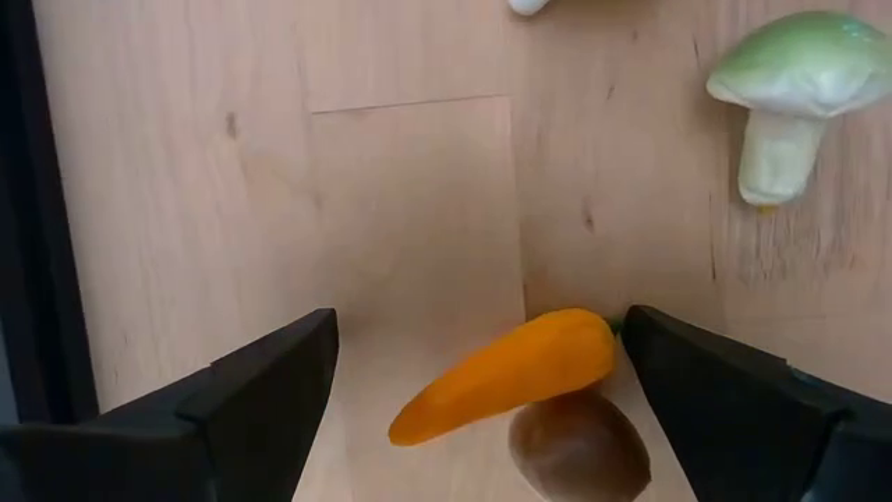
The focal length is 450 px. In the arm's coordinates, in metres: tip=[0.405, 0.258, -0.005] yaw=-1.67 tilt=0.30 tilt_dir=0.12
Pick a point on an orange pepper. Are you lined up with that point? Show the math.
Orange pepper: at (509, 368)
Going straight down, the gripper lands at: (491, 334)
Error right in the picture ~ 0.002 m
Error up in the picture ~ -0.002 m
Picture right, in the arm's axes = (cos(yaw), sin(yaw)) = (cos(-1.67), sin(-1.67)) = (-0.099, -0.995)
Picture up, in the arm's axes = (-sin(yaw), cos(yaw)) = (0.995, -0.099)
Move = error right * picture right + error up * picture up = 0.002 * (-0.099, -0.995) + (-0.002) * (0.995, -0.099) = (-0.002, -0.002) m
New position = tip + move = (0.405, 0.258) + (-0.002, -0.002) = (0.403, 0.256) m
Distance to move = sqrt((-0.002)**2 + (-0.002)**2) = 0.003 m
Lined up (within 0.02 m)? 0.003 < 0.02, so yes
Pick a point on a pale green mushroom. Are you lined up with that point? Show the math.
Pale green mushroom: at (783, 98)
Going straight down, the gripper lands at: (491, 334)
Error right in the picture ~ 0.052 m
Error up in the picture ~ 0.049 m
Picture right, in the arm's axes = (cos(yaw), sin(yaw)) = (cos(-1.67), sin(-1.67)) = (-0.099, -0.995)
Picture up, in the arm's axes = (-sin(yaw), cos(yaw)) = (0.995, -0.099)
Move = error right * picture right + error up * picture up = 0.052 * (-0.099, -0.995) + 0.049 * (0.995, -0.099) = (0.044, -0.057) m
New position = tip + move = (0.405, 0.258) + (0.044, -0.057) = (0.449, 0.201) m
Distance to move = sqrt(0.044**2 + (-0.057)**2) = 0.072 m
Lined up (within 0.02 m)? 0.072 >= 0.02, so no
